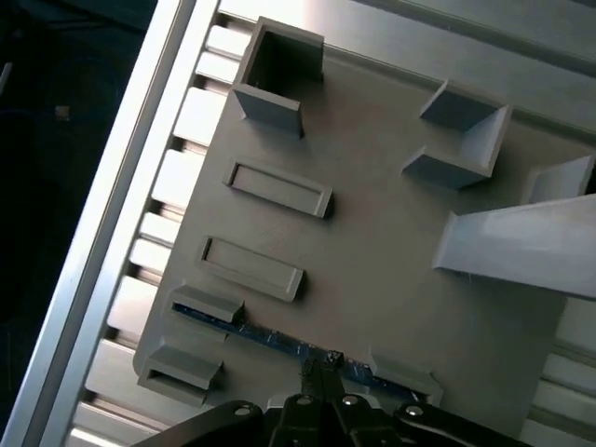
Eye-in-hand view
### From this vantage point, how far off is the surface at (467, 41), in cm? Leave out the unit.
21.3

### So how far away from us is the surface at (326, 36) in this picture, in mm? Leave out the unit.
216

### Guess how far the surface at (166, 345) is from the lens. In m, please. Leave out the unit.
0.205

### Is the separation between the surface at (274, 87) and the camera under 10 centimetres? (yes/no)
No

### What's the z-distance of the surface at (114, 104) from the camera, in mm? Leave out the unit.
1061

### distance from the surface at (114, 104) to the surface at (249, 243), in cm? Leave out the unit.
105.7

